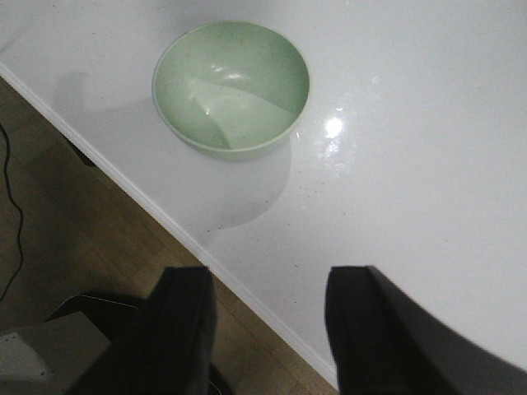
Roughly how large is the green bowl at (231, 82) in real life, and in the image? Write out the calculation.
True size ≈ 13.0 cm
Edge pixels: (165, 51), (294, 122)
Apparent size = √((294 − 165)² + (122 − 51)²) = 147 px
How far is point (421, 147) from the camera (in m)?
0.401
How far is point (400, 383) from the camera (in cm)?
7.2
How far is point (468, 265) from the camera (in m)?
0.356
